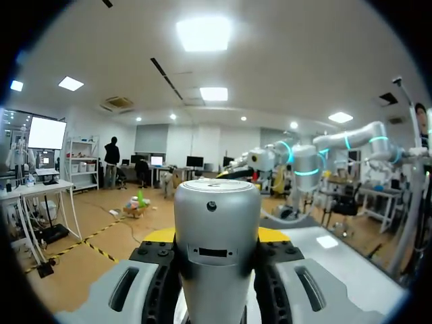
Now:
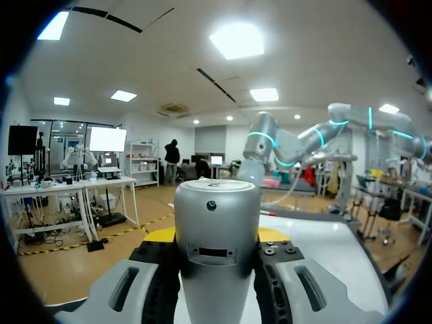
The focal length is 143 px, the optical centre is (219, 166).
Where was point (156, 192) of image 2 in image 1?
[97, 197]
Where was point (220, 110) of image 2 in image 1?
[165, 107]
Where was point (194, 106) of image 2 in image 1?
[139, 101]
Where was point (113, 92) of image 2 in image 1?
[61, 78]
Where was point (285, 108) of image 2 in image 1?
[232, 109]
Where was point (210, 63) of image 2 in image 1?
[166, 54]
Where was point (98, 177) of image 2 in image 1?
[35, 181]
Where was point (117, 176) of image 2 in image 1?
[54, 180]
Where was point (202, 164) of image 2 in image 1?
[142, 165]
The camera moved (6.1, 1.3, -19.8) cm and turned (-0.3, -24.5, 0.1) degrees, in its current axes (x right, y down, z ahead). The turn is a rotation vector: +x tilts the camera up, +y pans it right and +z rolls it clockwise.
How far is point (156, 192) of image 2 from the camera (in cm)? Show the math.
Same point in image 1: (97, 197)
Lens distortion: too large to triangulate
Estimated depth ~ 388.1 cm
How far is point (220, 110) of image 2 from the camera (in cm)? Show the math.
Same point in image 1: (165, 107)
Lens distortion: too large to triangulate
Estimated depth ~ 426.0 cm
